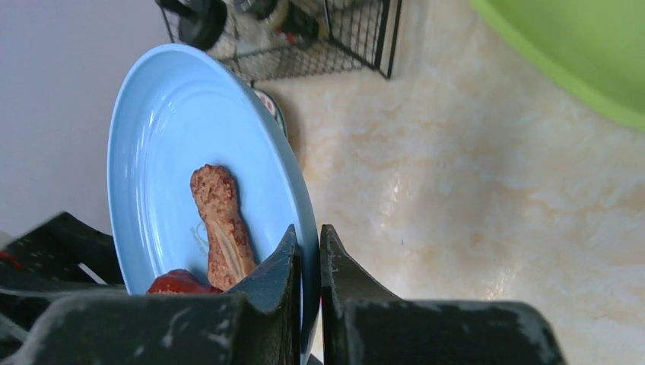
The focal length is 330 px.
From where this photo was taken, how far away is the plate at x=166, y=144? Tell me briefly. Answer: Seen from the camera, the plate at x=166, y=144 lies at a depth of 21.2 centimeters.
Find the distance between pixel x=278, y=282 and the camera. Tell me briefly. Answer: The camera sees pixel x=278, y=282 at a depth of 8.2 centimeters.
Is the distance from the camera to pixel x=411, y=287 greater than the distance to pixel x=505, y=289? Answer: Yes
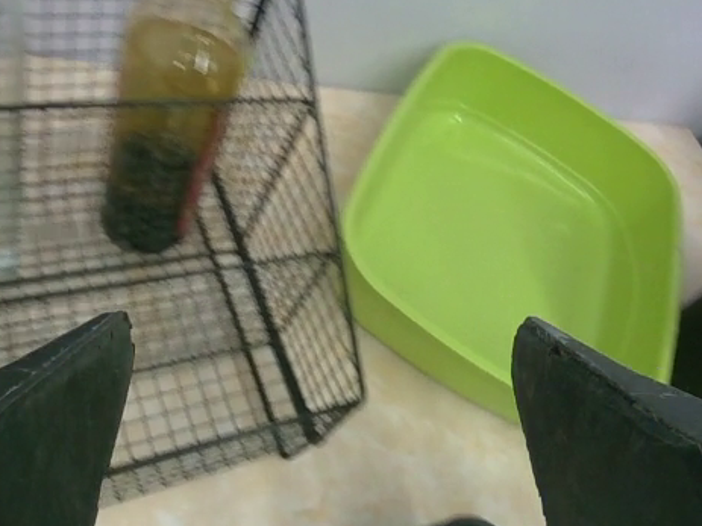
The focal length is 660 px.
From where this photo was taken, how far away is the brown bottle at x=170, y=112? Tell me briefly. Answer: Seen from the camera, the brown bottle at x=170, y=112 lies at a depth of 33.0 centimeters.
Find the distance between pixel x=90, y=173 and the camera. Tell me briefly. Answer: The camera sees pixel x=90, y=173 at a depth of 49.7 centimeters.
Is the distance from the camera to pixel x=598, y=47 greater than the distance to pixel x=47, y=3? Answer: Yes
